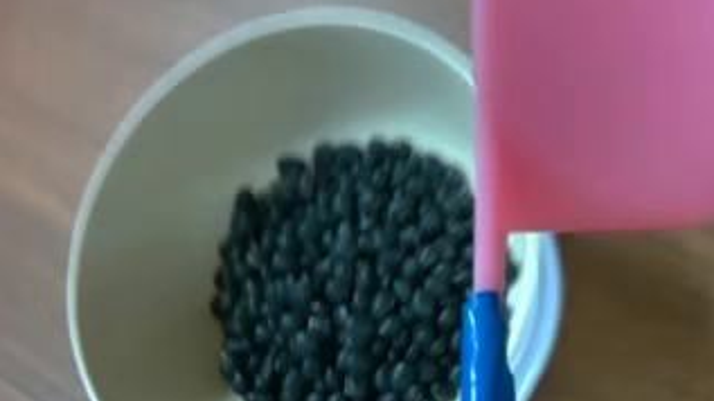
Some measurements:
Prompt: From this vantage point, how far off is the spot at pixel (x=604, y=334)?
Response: Somewhere near 29.0 cm.

